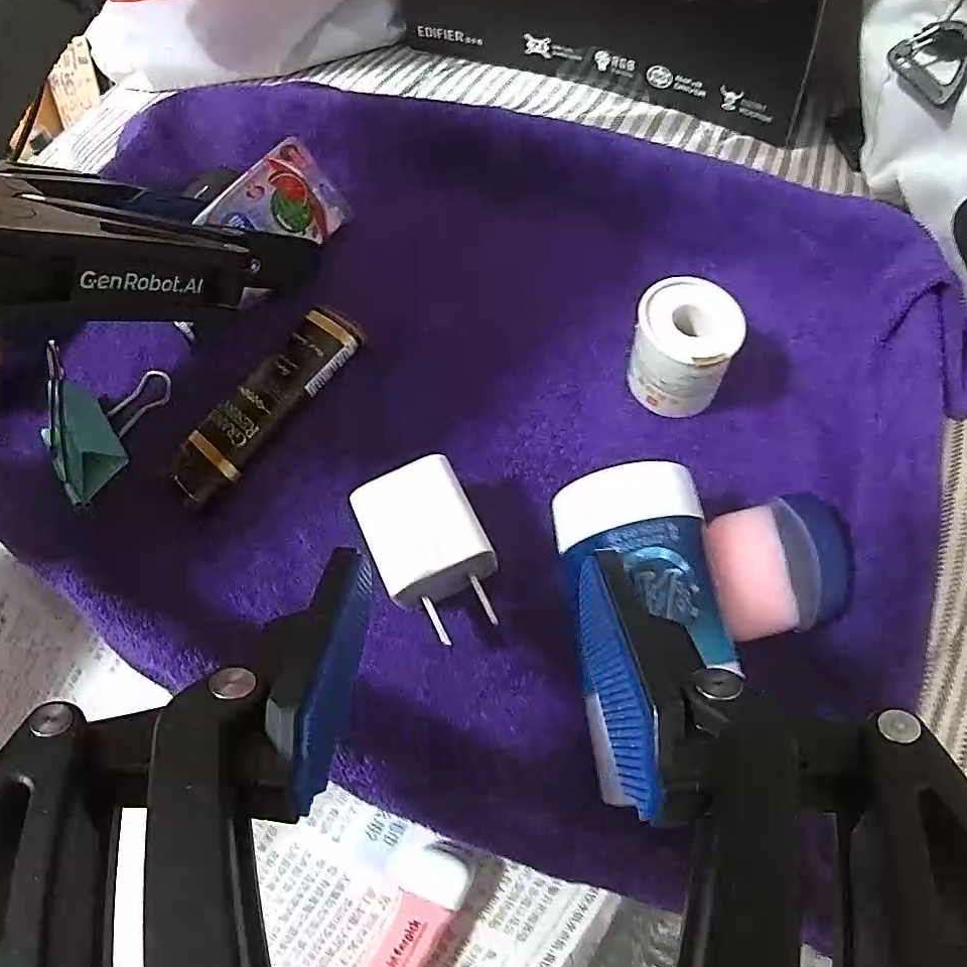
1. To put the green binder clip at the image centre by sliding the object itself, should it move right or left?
right
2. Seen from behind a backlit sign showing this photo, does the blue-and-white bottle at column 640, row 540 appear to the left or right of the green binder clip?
left
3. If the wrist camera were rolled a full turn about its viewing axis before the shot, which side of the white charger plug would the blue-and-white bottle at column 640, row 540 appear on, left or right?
right
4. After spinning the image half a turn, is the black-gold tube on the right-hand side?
yes
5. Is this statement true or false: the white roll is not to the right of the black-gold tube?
false
